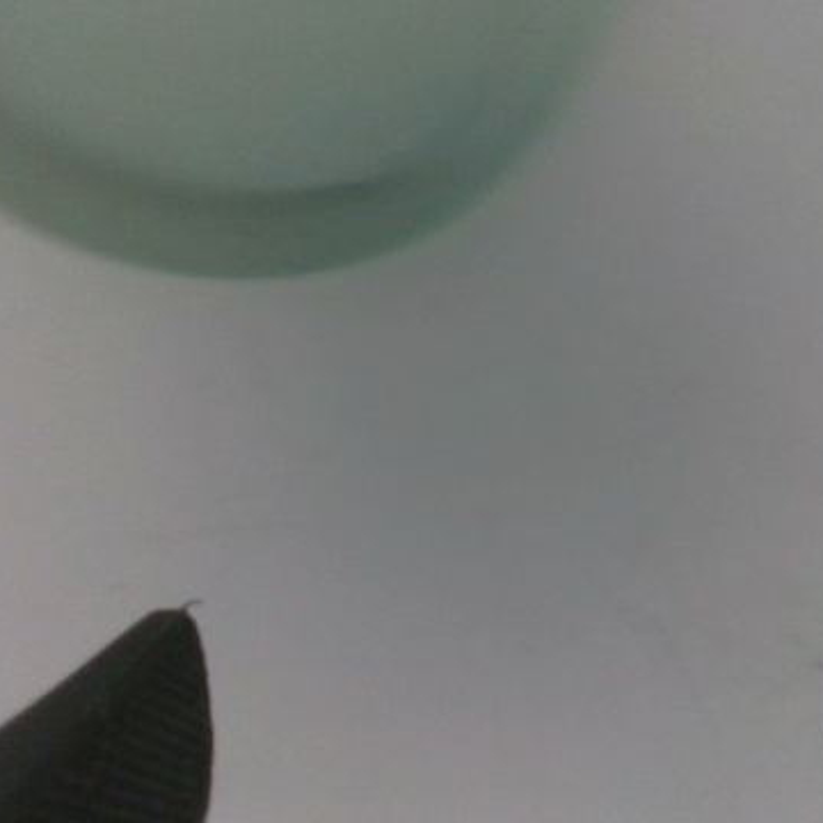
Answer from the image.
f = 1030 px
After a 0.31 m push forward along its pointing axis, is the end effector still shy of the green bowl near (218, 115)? no
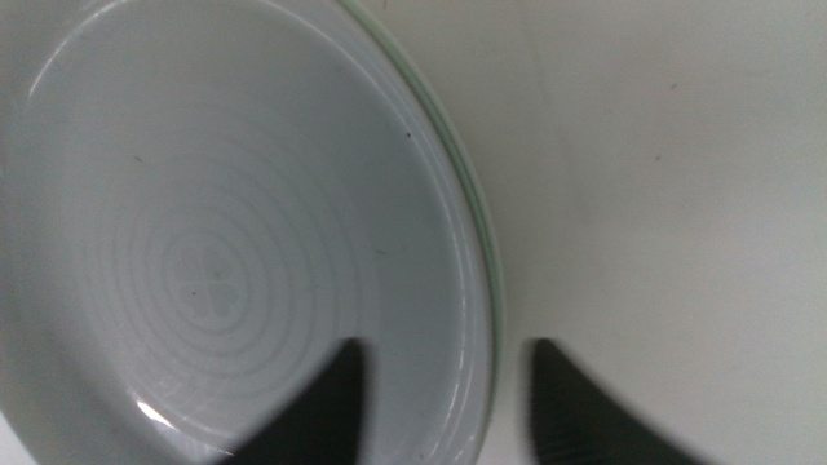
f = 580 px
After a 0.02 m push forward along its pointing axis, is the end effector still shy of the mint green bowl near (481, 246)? yes
